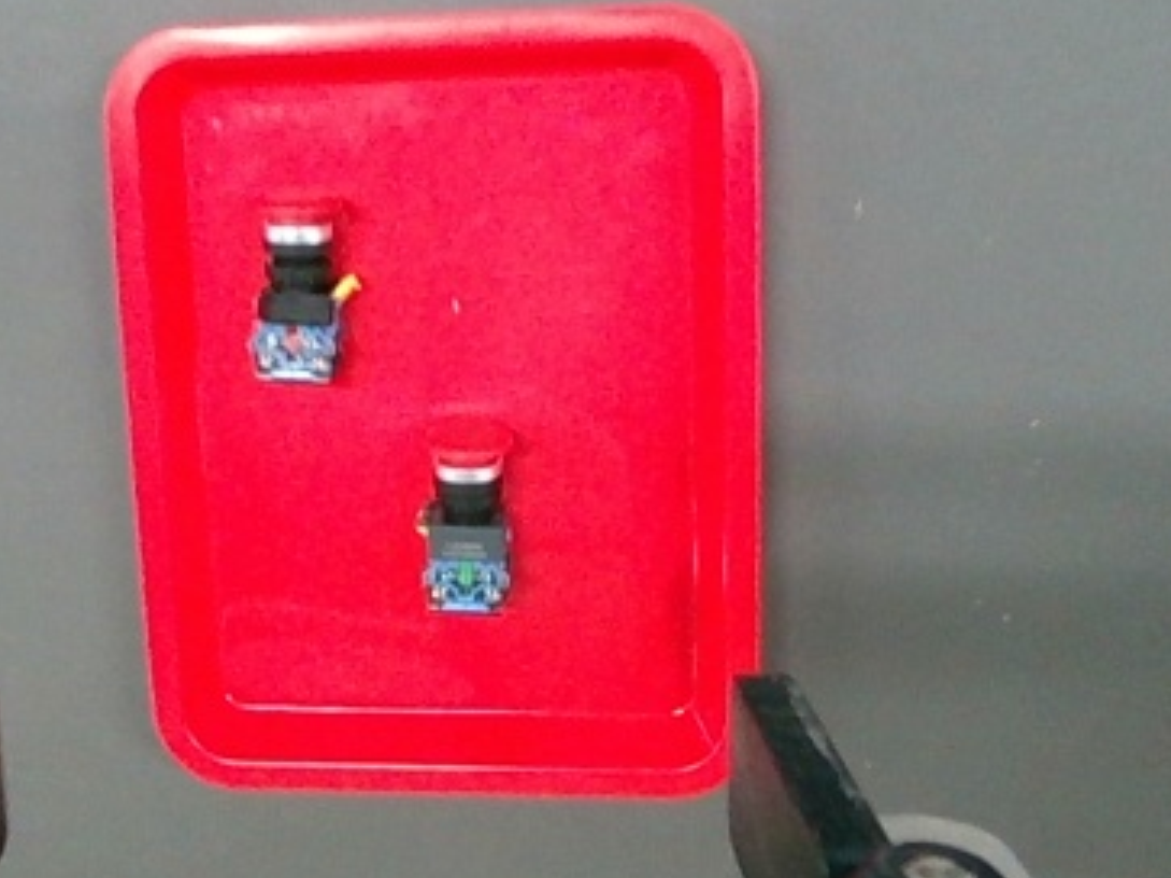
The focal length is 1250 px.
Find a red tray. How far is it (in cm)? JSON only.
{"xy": [537, 179], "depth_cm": 52.6}
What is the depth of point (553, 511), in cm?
54.8
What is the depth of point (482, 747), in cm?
55.4
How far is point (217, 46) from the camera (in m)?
0.52
